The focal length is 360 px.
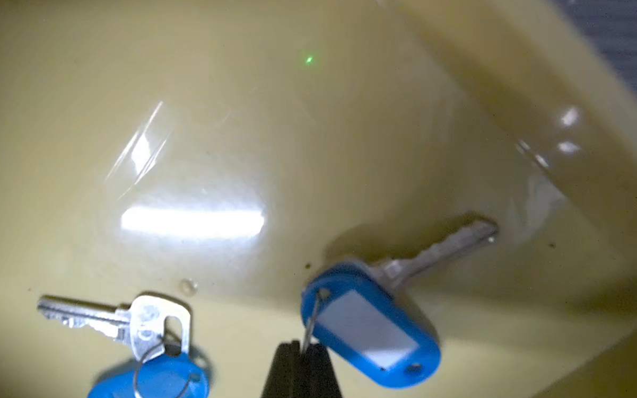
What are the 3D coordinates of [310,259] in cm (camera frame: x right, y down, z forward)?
(-0.3, 1.6, 10.5)

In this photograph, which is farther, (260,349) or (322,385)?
(260,349)

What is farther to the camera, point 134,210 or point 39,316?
point 39,316

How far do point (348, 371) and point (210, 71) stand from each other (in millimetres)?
93

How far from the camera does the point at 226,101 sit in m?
0.091

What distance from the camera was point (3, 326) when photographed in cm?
13.1

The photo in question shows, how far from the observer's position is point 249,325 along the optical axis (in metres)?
0.117

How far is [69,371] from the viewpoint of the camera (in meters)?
0.135

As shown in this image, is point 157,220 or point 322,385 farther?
point 157,220

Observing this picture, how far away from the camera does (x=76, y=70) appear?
0.092 metres

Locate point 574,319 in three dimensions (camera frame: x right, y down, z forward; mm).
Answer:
(69, 30, 102)

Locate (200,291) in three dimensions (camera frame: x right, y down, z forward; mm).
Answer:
(-37, 26, 114)

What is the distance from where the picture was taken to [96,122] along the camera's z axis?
0.097 meters

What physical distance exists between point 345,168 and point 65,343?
116mm

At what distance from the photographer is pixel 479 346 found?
0.109m

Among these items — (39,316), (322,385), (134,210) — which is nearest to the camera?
(322,385)

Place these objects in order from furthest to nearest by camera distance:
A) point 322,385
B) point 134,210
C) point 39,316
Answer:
1. point 39,316
2. point 134,210
3. point 322,385

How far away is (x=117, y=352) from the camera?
0.128 m

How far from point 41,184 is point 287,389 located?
92 mm

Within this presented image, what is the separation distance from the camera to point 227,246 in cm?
10.7

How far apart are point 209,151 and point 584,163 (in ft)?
0.310

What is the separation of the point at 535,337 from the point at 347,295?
0.054m
